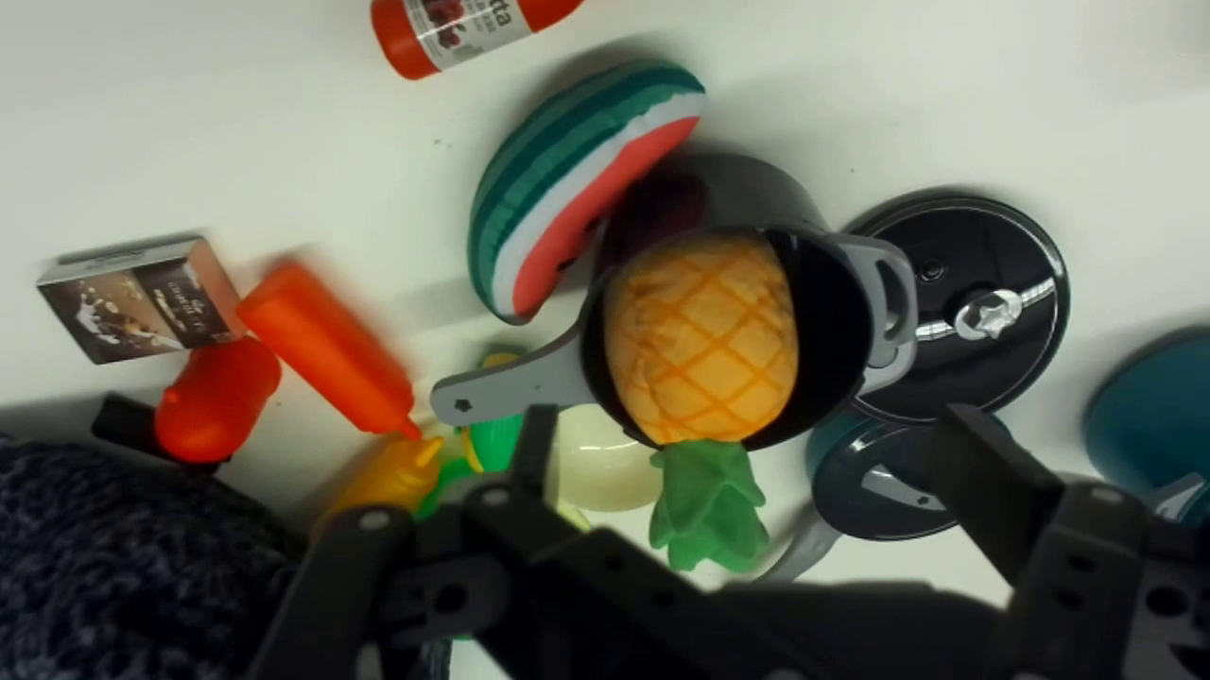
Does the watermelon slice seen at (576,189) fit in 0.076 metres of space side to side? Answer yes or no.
Yes
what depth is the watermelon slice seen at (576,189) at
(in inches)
10.5
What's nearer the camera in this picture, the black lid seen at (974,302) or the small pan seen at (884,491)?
black lid
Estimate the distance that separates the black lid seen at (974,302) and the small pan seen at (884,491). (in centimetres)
13.3
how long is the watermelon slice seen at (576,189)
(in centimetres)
11.9
